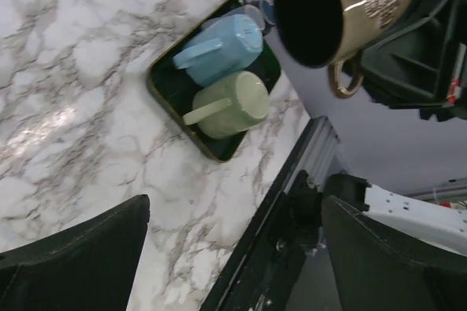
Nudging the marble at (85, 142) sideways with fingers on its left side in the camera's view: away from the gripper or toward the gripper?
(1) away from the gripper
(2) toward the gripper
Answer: (2)
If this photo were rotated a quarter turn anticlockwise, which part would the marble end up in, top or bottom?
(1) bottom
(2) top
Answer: (1)
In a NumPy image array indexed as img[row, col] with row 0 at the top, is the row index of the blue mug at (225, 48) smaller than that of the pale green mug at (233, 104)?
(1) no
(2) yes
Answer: (2)
